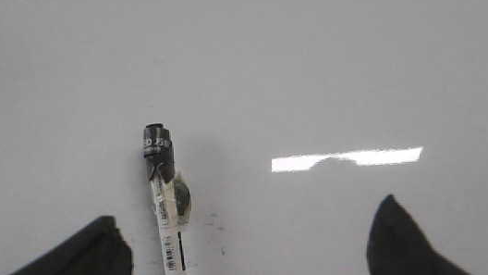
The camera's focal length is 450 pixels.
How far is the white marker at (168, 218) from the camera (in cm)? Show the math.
Real span: about 2.6 cm
Endpoints: (156, 221), (189, 215)
Span in the image = sqrt((189 - 156)^2 + (221 - 215)^2) = 34 px
Distance from the camera = focal length * real span / span in the image = 450 * 2.6 / 34 = 34.4 cm
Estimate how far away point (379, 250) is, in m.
0.112
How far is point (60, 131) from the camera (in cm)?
35.4
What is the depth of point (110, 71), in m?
0.359
